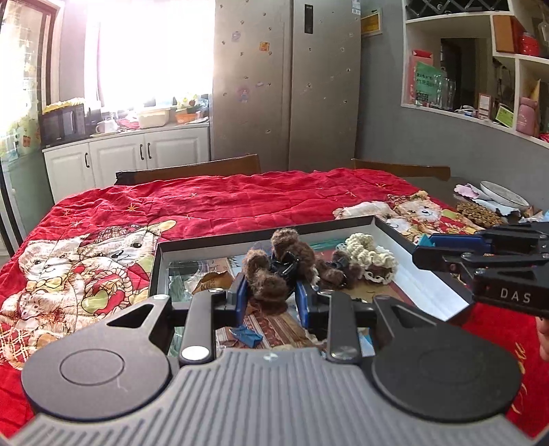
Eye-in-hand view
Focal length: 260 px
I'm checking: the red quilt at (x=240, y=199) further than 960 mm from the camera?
No.
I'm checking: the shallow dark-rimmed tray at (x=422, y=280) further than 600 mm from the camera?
No.
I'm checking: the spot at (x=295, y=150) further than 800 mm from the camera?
Yes.
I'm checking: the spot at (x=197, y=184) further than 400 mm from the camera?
Yes.
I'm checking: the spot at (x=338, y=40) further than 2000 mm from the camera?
No.
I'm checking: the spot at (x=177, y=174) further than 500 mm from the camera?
Yes.
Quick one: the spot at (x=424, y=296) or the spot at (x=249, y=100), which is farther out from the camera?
The spot at (x=249, y=100).
